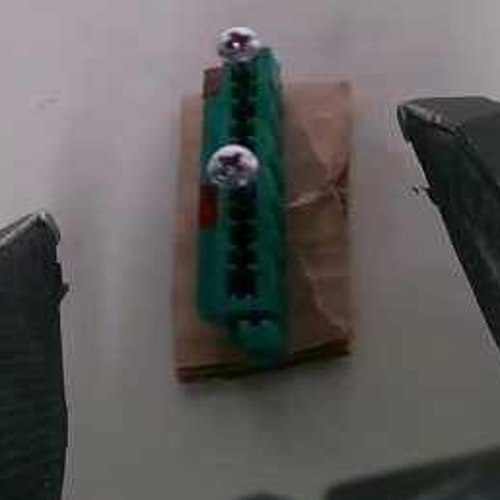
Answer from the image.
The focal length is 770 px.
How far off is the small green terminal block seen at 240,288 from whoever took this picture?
10.1 centimetres.
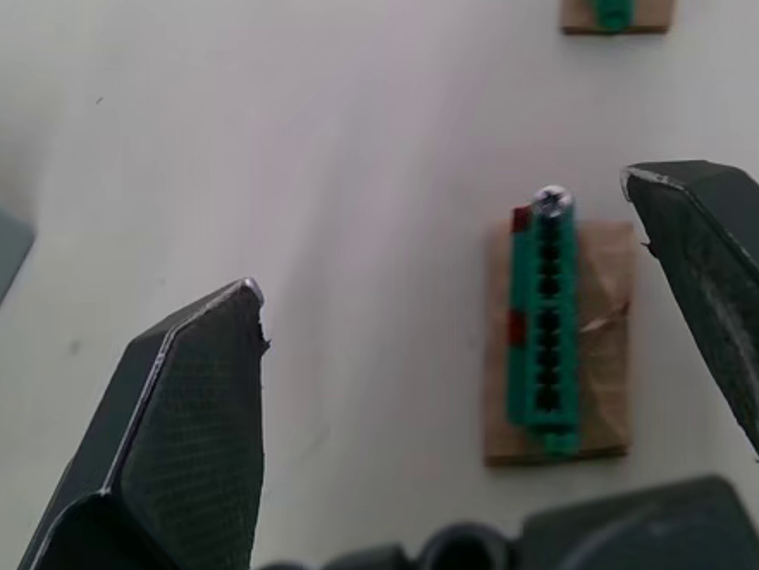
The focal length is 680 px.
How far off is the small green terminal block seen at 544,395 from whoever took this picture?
11.7 centimetres.
